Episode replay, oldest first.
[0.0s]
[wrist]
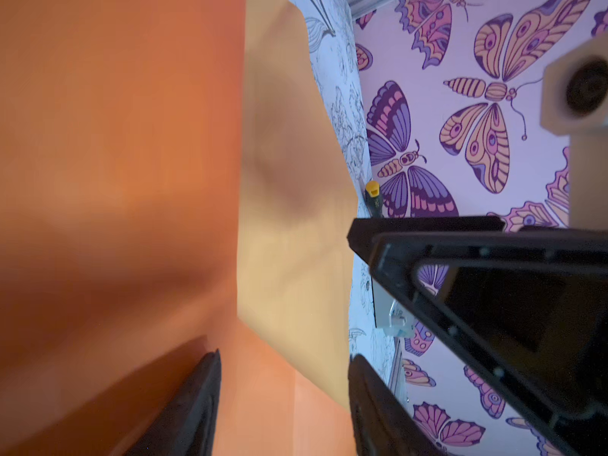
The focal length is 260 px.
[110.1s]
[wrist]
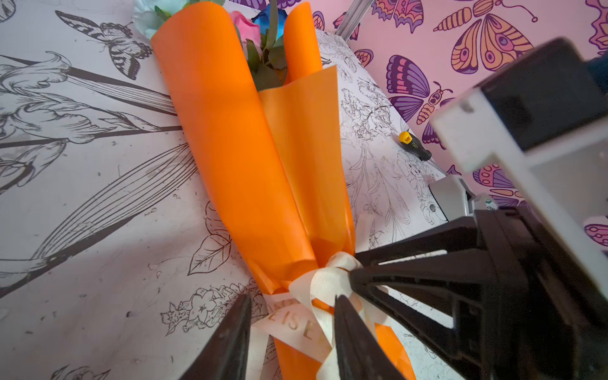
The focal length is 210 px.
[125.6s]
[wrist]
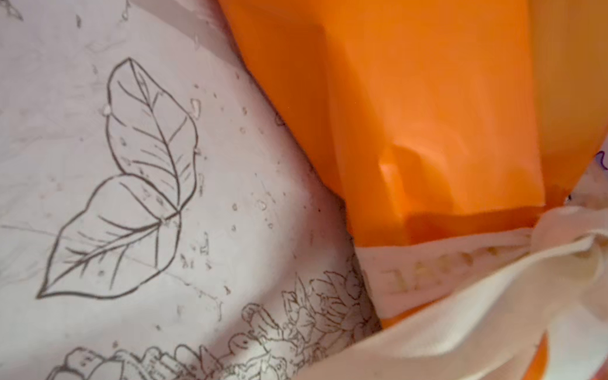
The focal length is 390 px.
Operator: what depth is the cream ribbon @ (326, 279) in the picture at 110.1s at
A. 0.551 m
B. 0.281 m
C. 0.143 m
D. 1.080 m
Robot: C. 0.143 m
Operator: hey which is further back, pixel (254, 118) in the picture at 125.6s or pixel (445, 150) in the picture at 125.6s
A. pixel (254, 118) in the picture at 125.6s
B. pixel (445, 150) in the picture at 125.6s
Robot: A. pixel (254, 118) in the picture at 125.6s
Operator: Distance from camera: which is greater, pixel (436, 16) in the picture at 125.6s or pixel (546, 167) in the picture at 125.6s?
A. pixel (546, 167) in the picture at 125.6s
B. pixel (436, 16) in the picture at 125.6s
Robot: A. pixel (546, 167) in the picture at 125.6s
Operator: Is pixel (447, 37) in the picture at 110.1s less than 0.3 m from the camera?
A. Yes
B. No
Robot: B. No
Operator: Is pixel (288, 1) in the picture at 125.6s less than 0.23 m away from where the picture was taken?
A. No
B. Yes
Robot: B. Yes
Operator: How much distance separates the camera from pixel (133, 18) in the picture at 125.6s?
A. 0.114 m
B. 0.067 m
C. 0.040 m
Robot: A. 0.114 m
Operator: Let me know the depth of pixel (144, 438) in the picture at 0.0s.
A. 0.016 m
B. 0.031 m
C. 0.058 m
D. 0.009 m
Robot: C. 0.058 m
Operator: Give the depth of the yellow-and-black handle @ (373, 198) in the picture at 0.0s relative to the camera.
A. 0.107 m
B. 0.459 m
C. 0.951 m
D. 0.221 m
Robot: B. 0.459 m
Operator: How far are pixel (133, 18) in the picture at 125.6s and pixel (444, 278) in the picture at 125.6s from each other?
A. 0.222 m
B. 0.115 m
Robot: B. 0.115 m
